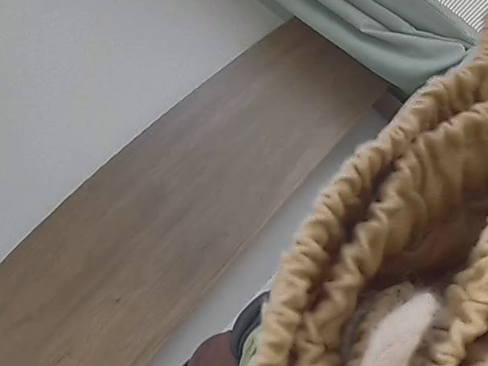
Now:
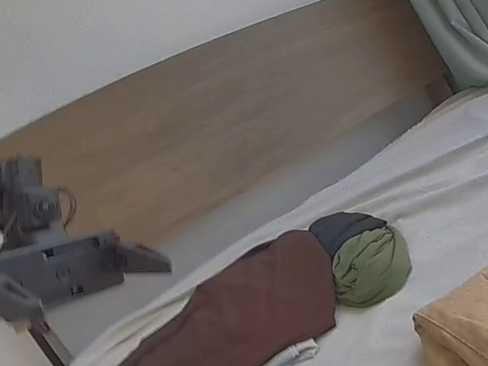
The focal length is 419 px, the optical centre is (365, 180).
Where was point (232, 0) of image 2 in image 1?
[129, 105]
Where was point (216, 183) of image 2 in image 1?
[167, 302]
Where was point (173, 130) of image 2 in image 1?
[103, 261]
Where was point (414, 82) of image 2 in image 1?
[357, 108]
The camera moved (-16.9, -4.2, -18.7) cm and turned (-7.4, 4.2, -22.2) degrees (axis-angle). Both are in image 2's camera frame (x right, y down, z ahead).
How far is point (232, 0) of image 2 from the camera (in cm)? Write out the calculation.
Same point in image 1: (129, 105)
Lens distortion: too large to triangulate
Depth ≈ 110.2 cm
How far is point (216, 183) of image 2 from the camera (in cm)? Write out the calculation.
Same point in image 1: (167, 302)
Lens distortion: too large to triangulate
Depth ≈ 101.0 cm
